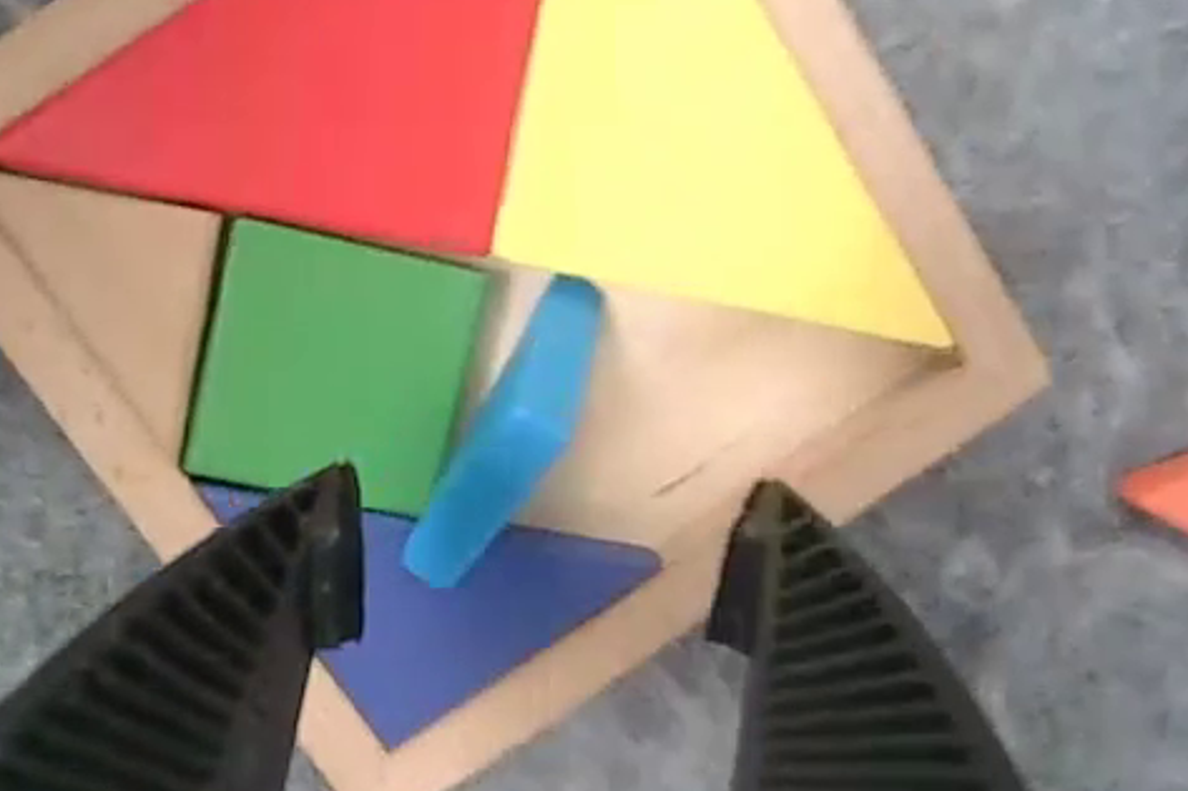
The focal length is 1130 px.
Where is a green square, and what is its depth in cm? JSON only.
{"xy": [342, 340], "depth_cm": 15.4}
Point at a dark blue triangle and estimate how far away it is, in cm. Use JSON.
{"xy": [438, 646], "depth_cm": 16.2}
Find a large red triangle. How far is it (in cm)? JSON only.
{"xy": [337, 89], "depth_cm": 15.0}
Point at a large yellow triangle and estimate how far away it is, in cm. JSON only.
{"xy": [676, 164], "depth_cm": 15.6}
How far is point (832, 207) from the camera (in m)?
0.16
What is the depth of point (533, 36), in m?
0.15
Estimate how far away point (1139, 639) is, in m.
0.18
